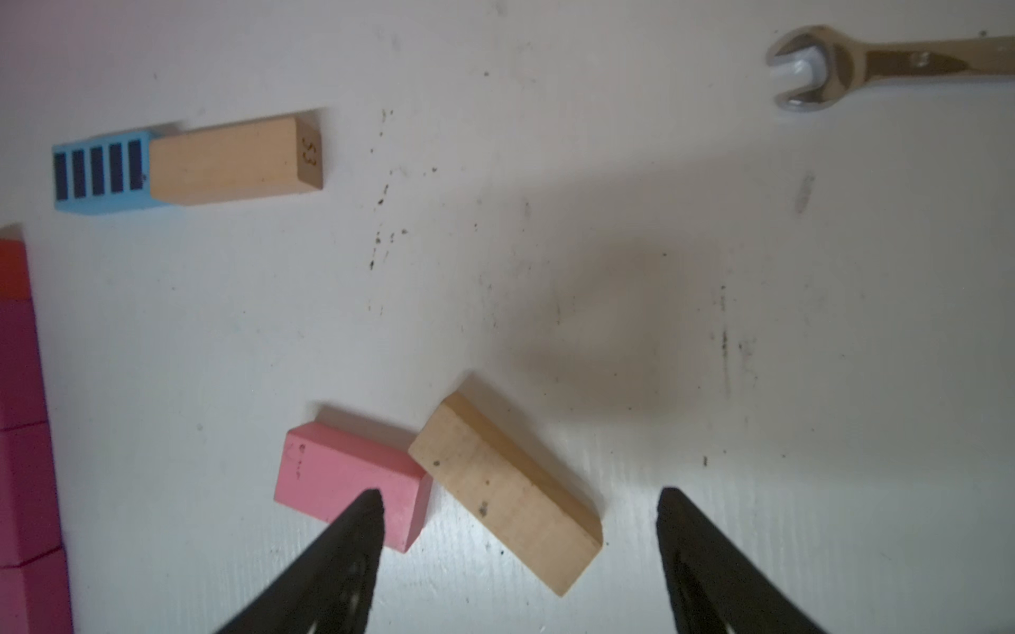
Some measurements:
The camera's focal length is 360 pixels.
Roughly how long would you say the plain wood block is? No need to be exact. Best guess, 0.08 metres.
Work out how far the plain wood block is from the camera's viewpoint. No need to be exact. It's roughly 0.13 metres from the lens.
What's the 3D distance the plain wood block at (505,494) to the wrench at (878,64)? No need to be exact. It's about 0.20 metres.
